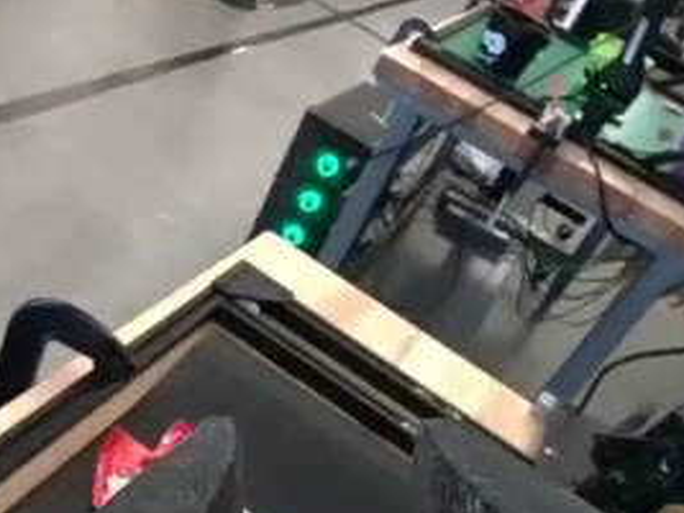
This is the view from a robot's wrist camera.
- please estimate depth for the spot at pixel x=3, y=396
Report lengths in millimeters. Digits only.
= 634
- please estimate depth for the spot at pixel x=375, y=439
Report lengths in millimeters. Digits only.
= 686
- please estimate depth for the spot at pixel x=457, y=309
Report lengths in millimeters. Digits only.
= 2542
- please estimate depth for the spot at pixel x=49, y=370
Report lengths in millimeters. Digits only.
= 628
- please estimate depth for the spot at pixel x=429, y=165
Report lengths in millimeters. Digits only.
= 2722
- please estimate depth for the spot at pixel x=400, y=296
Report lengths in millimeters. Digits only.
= 2416
